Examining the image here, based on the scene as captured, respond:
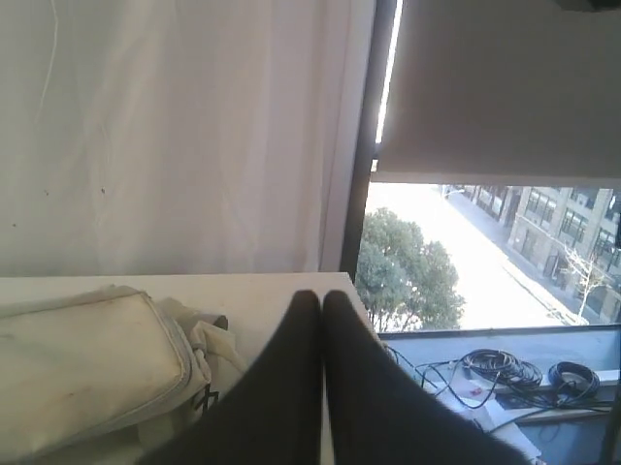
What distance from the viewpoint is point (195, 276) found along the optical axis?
1019 millimetres

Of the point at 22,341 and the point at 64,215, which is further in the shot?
the point at 64,215

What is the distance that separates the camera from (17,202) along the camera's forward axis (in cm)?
88.6

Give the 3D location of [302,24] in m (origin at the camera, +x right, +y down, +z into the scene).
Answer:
(-0.014, -0.348, 0.904)

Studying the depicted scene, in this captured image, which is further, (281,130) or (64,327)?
(281,130)

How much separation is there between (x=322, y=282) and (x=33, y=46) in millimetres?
697

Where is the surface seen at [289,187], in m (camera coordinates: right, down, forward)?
(-0.043, -0.048, 1.043)

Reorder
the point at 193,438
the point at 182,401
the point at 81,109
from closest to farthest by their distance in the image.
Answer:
the point at 193,438
the point at 182,401
the point at 81,109

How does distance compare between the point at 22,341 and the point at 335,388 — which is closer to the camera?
the point at 335,388

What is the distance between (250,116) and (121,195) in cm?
29.5

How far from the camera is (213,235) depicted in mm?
1036

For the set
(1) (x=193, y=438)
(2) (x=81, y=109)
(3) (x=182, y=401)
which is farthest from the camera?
(2) (x=81, y=109)

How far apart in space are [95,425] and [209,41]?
637 millimetres

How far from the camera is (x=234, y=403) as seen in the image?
0.073 m

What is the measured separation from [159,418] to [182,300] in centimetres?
34.5

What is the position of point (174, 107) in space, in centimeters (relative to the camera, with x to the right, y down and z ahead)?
(-25.2, -19.1, 89.4)

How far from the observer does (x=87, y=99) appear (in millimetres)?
846

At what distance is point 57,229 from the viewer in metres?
0.930

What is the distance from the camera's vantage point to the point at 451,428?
0.063m

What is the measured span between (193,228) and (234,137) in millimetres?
216

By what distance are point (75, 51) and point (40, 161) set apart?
0.681 ft

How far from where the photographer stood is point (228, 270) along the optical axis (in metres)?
1.085

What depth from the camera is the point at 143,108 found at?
0.878 m
